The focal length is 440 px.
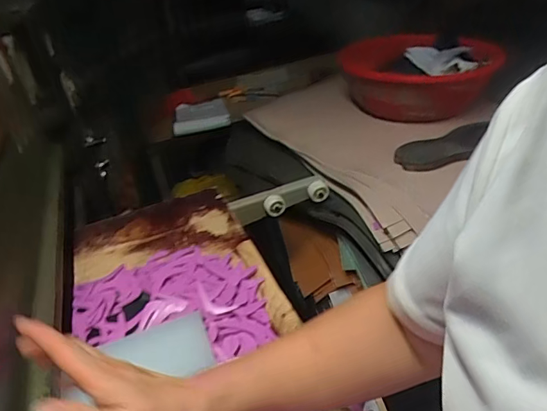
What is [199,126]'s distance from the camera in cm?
164.9

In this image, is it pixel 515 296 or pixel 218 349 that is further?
pixel 218 349

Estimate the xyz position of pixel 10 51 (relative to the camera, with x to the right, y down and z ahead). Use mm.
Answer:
(-533, -313, 892)

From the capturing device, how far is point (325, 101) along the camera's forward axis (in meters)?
1.309

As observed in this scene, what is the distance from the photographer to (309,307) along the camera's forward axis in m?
0.991

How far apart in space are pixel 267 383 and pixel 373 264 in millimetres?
618

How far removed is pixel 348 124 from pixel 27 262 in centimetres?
99.2

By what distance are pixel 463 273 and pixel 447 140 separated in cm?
78.6

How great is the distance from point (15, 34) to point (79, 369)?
2.665 ft

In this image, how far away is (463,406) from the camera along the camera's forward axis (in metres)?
0.242

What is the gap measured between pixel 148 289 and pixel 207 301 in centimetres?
11.5

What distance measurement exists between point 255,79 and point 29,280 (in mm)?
1418

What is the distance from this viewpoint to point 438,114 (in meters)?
1.053

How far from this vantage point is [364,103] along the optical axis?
1103mm

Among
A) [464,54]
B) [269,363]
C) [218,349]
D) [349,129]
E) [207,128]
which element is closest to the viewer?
[269,363]

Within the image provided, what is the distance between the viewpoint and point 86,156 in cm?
119.4

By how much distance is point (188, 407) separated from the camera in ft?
1.077

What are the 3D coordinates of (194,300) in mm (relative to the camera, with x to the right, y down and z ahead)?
(-112, 135, 623)

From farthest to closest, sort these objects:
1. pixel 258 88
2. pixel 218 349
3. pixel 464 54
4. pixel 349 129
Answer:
pixel 258 88 > pixel 349 129 > pixel 464 54 > pixel 218 349

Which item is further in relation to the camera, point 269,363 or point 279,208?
point 279,208

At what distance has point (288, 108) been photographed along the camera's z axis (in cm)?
127.7

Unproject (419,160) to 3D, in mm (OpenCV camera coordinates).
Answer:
(311, -96, 938)
